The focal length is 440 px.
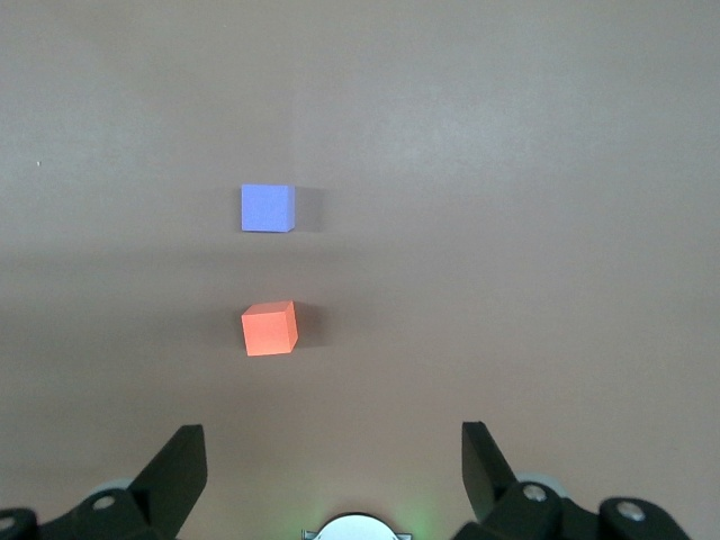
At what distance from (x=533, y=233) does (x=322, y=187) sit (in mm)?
310

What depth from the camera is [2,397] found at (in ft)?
2.321

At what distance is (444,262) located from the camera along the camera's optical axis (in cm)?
63.8

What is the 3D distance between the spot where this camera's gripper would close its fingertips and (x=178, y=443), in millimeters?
55

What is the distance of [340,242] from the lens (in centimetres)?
63.7

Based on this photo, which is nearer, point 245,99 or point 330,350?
point 245,99

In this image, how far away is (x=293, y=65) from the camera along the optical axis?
1.931ft

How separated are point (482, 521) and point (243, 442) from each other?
70.0 centimetres

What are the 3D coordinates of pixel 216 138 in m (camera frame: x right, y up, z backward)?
(-0.206, 0.188, -0.612)

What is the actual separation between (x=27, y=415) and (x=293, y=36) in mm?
733

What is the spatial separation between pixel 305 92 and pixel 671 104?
1.625 ft

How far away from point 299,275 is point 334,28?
0.342 m

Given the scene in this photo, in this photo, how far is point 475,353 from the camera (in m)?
0.665

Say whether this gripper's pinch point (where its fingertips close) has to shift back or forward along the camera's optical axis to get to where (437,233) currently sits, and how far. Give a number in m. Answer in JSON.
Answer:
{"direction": "forward", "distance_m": 0.465}

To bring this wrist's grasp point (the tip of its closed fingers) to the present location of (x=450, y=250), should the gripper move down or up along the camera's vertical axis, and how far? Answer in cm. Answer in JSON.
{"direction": "up", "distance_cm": 9.1}

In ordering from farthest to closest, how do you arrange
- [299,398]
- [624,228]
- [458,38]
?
[299,398]
[624,228]
[458,38]

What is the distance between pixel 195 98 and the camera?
602 millimetres

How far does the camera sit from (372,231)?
0.632m

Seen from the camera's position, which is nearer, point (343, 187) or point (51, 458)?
point (343, 187)

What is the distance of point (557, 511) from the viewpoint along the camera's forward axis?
0.098 m

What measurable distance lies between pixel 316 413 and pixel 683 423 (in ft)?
1.892

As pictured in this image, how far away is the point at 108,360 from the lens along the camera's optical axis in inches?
27.11

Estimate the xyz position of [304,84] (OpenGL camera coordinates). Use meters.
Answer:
(-0.080, 0.256, -0.593)

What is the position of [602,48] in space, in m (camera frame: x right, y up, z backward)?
(0.317, 0.295, -0.571)

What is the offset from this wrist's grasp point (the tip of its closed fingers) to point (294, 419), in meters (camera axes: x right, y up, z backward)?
(-0.100, -0.177, -0.535)

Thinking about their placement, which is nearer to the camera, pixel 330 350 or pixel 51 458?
pixel 330 350

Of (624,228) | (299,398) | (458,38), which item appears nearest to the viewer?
(458,38)
